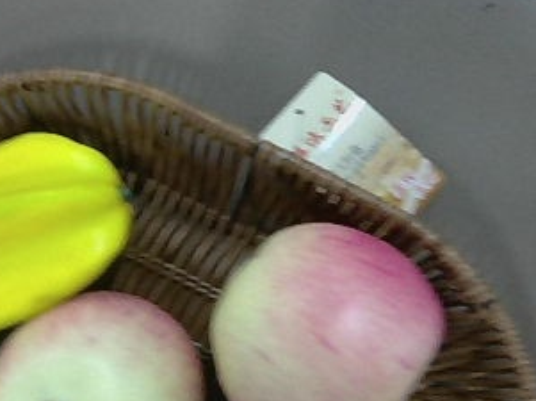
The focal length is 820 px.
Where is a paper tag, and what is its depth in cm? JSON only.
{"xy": [326, 125], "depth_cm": 35.4}
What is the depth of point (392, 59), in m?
0.359
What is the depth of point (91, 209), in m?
0.301
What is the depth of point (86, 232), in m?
0.300
